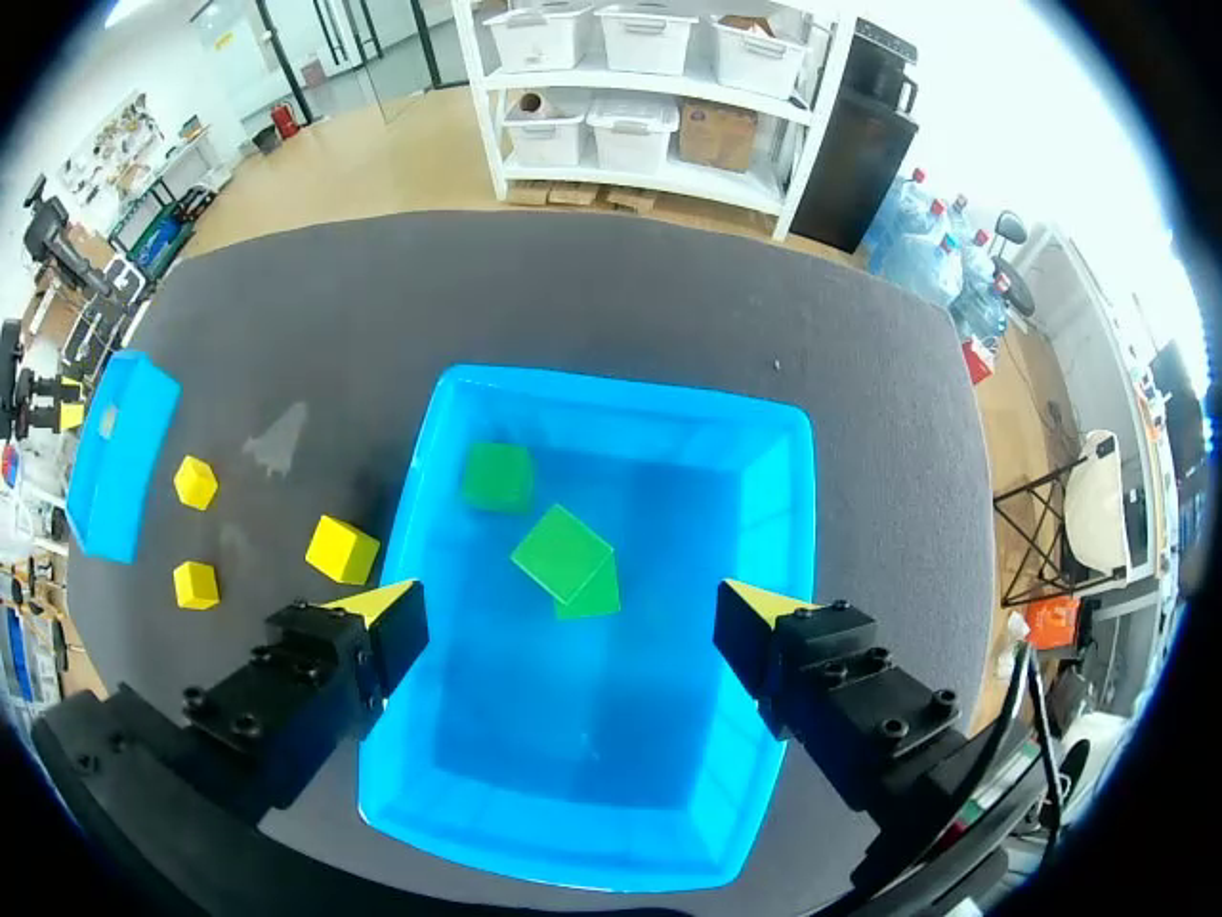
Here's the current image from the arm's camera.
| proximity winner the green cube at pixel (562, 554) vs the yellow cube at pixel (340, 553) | The green cube |
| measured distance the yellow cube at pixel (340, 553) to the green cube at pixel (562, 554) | 13.4 centimetres |
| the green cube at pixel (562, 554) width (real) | 2.8 centimetres |
